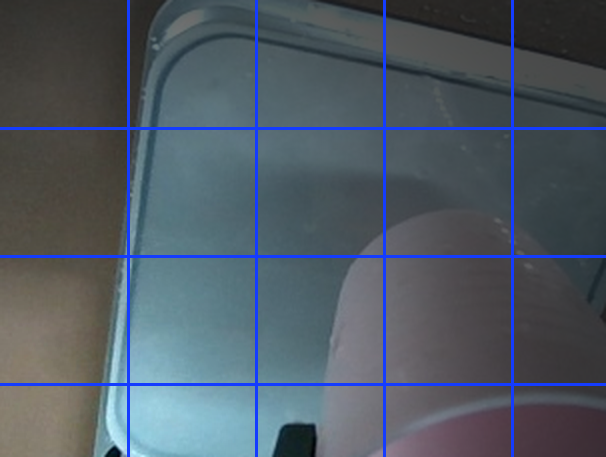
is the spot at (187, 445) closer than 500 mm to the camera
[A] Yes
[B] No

[A] Yes

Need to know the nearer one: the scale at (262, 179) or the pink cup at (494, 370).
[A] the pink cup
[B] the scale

[A] the pink cup

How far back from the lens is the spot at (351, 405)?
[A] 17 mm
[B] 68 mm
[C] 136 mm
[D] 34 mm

[C] 136 mm

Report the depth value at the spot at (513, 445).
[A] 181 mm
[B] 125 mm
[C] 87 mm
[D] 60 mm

[A] 181 mm

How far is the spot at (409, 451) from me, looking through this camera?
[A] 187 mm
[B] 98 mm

[A] 187 mm

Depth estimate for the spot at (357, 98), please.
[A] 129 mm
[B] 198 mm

[B] 198 mm

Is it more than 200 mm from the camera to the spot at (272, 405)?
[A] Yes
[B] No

[A] Yes

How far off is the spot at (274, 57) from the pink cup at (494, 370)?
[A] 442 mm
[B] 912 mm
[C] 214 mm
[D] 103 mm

[D] 103 mm

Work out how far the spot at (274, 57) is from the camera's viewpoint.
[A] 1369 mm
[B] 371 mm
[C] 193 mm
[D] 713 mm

[C] 193 mm

